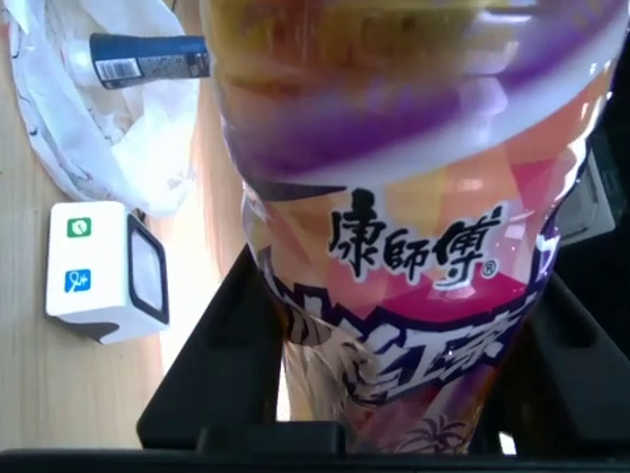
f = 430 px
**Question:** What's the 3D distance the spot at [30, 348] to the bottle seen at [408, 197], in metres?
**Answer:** 0.340 metres

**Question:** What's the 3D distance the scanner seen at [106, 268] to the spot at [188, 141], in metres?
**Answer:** 0.311 metres

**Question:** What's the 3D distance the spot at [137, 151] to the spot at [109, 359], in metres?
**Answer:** 0.255 metres

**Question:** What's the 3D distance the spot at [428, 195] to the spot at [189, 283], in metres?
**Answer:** 0.697 metres

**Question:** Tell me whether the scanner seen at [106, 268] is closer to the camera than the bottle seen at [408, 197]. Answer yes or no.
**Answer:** no

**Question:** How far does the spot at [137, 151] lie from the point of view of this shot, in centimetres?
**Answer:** 56.3 centimetres

